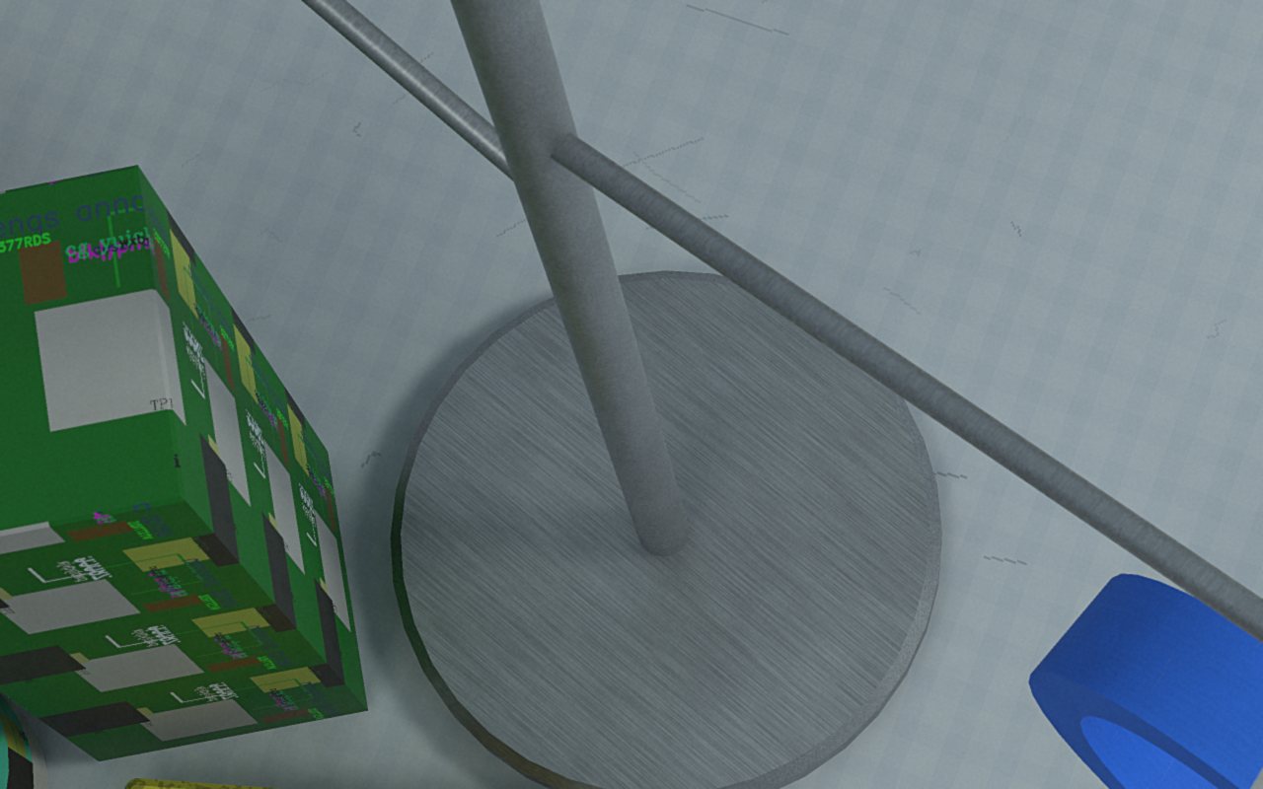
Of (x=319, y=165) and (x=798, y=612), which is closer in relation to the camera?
(x=798, y=612)

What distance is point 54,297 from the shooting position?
0.640m

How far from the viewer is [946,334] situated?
0.849 meters

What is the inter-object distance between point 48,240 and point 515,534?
0.700 ft

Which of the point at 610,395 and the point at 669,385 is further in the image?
the point at 669,385

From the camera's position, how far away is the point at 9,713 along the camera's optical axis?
0.818 m

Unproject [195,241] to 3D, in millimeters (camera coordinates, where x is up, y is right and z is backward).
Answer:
(39, -111, -872)

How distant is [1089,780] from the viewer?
2.681 feet

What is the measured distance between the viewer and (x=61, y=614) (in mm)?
693

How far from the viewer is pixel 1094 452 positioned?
0.838m

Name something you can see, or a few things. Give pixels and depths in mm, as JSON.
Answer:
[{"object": "box", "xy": [154, 491], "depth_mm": 628}]

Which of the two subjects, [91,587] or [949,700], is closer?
[91,587]

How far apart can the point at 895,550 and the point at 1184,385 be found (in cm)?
8.5

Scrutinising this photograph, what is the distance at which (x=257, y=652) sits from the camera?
2.476 feet

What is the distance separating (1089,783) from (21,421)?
0.301 metres

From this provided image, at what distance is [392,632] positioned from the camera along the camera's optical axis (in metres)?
0.841

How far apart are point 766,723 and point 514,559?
7.3 cm

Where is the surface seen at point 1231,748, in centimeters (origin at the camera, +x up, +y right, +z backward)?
(-6.1, 10.3, -59.0)
